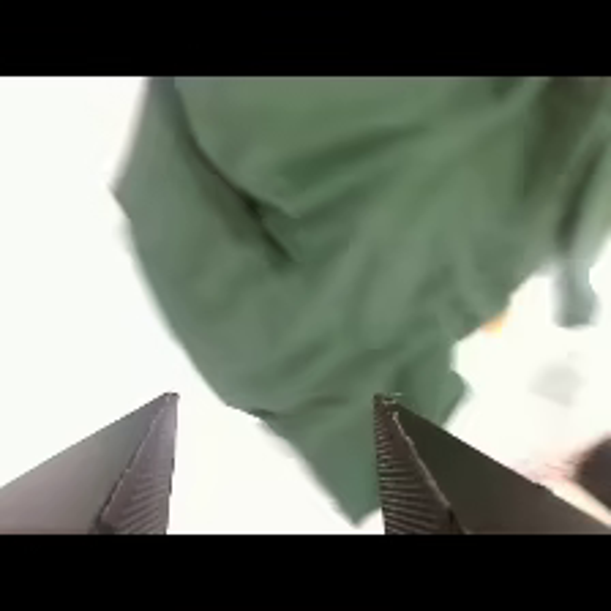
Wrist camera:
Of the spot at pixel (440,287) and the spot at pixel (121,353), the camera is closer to the spot at pixel (121,353).
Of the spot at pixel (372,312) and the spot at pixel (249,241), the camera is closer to the spot at pixel (249,241).
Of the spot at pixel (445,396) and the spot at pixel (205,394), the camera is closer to the spot at pixel (205,394).
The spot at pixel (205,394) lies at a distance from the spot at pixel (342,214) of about 14 centimetres.
